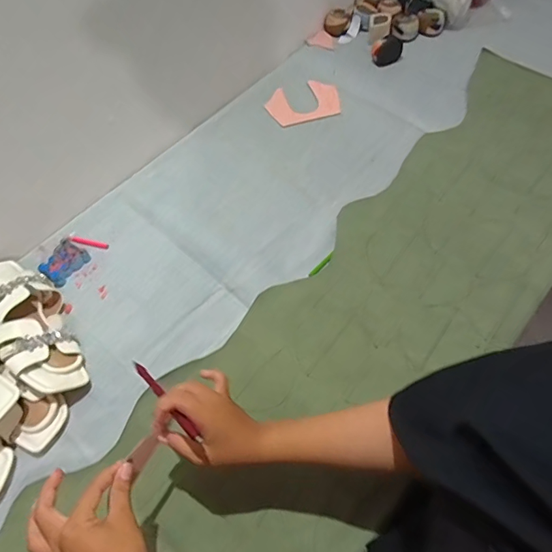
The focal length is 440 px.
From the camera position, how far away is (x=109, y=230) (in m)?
0.766

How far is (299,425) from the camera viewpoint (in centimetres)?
45.0

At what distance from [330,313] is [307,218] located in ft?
0.588

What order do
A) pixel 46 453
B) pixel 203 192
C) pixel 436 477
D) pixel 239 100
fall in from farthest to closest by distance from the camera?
pixel 239 100 > pixel 203 192 > pixel 46 453 > pixel 436 477

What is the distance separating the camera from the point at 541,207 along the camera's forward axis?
73.8 centimetres

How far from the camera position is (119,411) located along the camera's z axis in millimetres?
615

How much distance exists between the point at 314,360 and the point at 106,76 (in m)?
0.571

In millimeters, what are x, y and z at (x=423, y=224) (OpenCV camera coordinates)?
(243, -84, 724)

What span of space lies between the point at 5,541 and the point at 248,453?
34.9 cm

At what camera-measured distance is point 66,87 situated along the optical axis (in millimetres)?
715

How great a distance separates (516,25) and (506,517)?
1.163 metres

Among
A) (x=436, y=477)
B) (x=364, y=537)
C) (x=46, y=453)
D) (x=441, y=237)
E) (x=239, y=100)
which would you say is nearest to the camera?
(x=436, y=477)

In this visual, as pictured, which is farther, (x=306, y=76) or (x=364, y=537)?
(x=306, y=76)

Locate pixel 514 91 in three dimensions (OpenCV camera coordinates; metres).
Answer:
(0.463, -0.358, 0.853)

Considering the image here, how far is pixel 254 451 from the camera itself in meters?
0.444

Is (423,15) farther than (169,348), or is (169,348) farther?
(423,15)

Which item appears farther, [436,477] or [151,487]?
[151,487]

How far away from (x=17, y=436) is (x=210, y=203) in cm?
45.5

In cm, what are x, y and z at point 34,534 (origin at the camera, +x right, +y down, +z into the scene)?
(-22.1, 23.5, 40.1)

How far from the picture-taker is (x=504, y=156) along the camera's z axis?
78.9 cm

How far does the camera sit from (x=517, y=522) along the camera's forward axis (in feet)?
0.649

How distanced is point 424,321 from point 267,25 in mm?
694

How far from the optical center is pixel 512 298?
0.656 m
